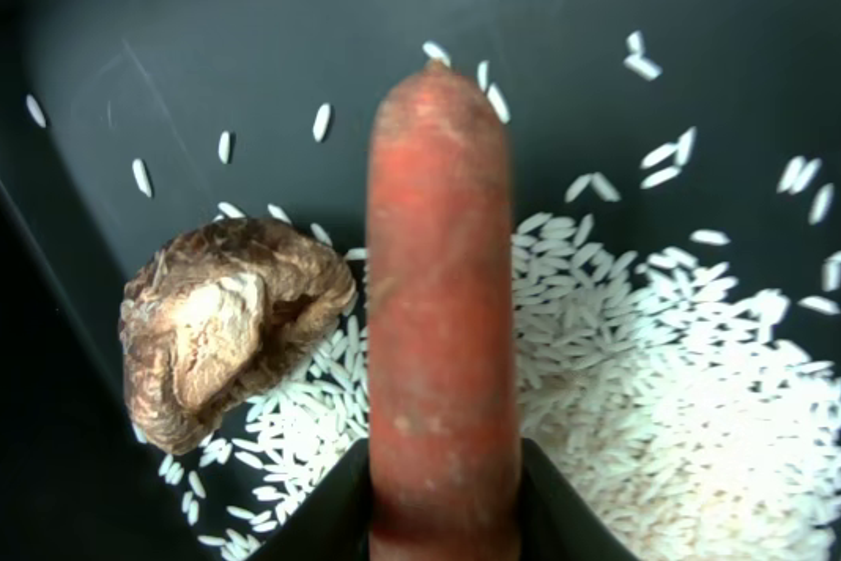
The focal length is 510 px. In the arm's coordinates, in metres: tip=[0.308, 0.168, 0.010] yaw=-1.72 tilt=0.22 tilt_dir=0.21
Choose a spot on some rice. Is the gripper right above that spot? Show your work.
Rice: at (685, 426)
Where the gripper would land: (445, 466)
Offset right in the picture: about 0.049 m
Offset up in the picture: about 0.001 m
Picture right, in the arm's axes = (cos(yaw), sin(yaw)) = (cos(-1.72), sin(-1.72)) = (-0.149, -0.989)
Picture up, in the arm's axes = (-sin(yaw), cos(yaw)) = (0.989, -0.149)
Move = offset right * picture right + offset up * picture up = 0.049 * (-0.149, -0.989) + 0.001 * (0.989, -0.149) = (-0.006, -0.049) m
Goal = tip + move = (0.308, 0.168) + (-0.006, -0.049) = (0.302, 0.119) m
Distance to move = sqrt((-0.006)^2 + (-0.049)^2) = 0.049 m
Lined up (within 0.02 m)? 0.049 >= 0.02, so no
